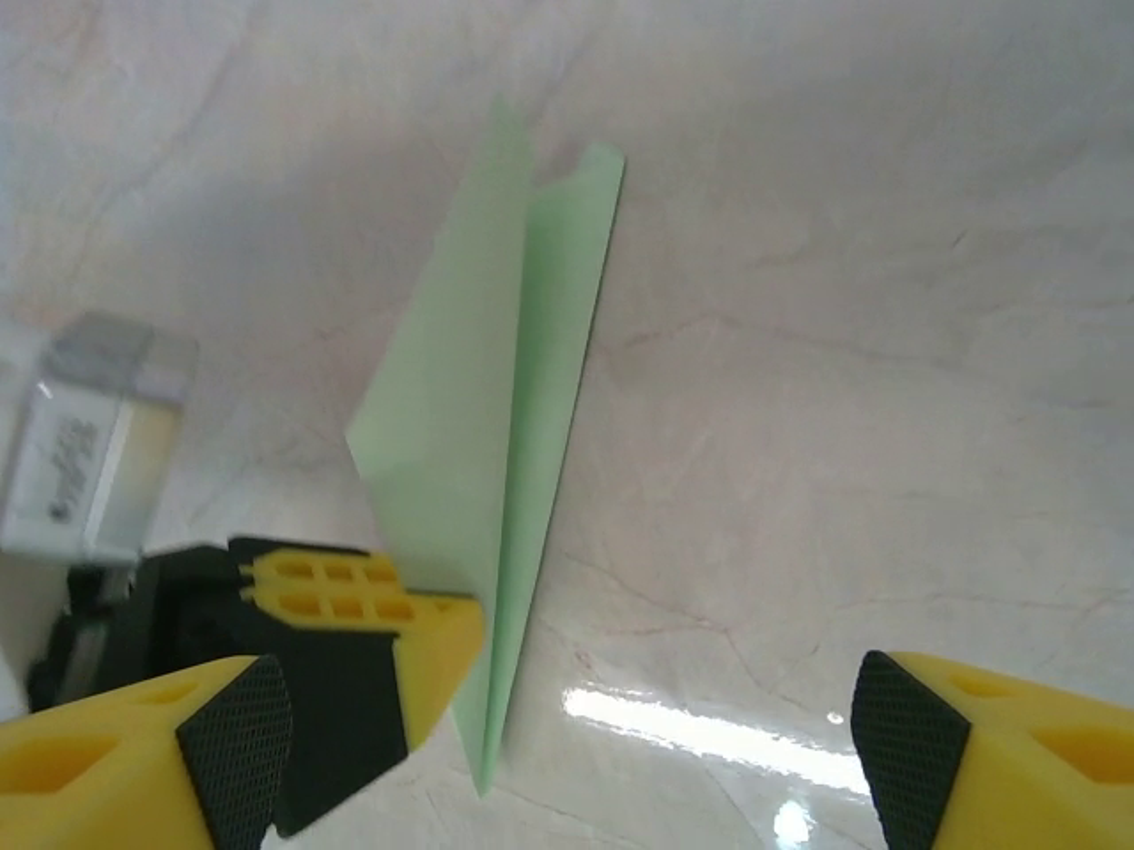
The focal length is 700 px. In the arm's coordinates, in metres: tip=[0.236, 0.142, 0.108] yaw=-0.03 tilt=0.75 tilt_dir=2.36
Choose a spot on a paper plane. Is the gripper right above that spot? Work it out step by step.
Paper plane: pixel (505, 408)
Going straight down, the gripper lands at: (796, 568)
Gap right in the picture ≈ -0.075 m
Gap up in the picture ≈ 0.044 m
Picture right, in the arm's axes = (cos(yaw), sin(yaw)) = (cos(-0.03), sin(-0.03)) = (1.000, -0.030)
Picture up, in the arm's axes = (-sin(yaw), cos(yaw)) = (0.030, 1.000)
Move = gap right × picture right + gap up × picture up = -0.075 × (1.000, -0.030) + 0.044 × (0.030, 1.000) = (-0.074, 0.046) m
Target = tip + move = (0.236, 0.142) + (-0.074, 0.046) = (0.162, 0.188) m
Distance to move = √((-0.074)² + 0.046²) = 0.087 m
Lined up (within 0.02 m)? 0.087 ≥ 0.02, so no
